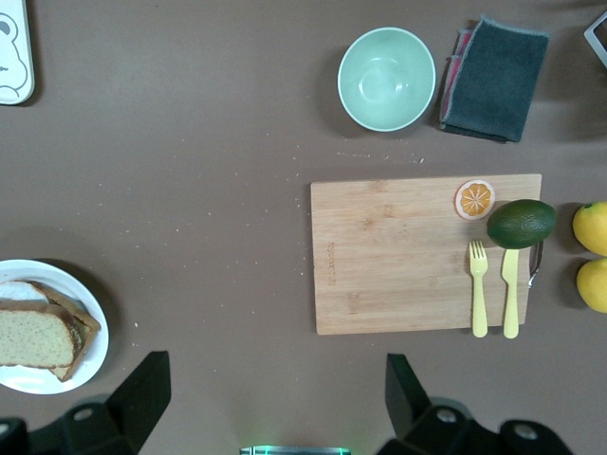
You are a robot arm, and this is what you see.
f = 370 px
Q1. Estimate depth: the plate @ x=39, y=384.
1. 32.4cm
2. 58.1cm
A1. 2. 58.1cm

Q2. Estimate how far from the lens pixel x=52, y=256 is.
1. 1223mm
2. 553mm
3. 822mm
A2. 2. 553mm

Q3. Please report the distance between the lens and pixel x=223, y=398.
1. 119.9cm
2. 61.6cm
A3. 2. 61.6cm

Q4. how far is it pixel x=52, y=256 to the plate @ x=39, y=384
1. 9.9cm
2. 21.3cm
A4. 2. 21.3cm

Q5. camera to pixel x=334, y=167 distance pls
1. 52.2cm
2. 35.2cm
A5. 1. 52.2cm

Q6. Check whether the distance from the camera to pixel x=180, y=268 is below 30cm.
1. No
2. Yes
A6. 1. No

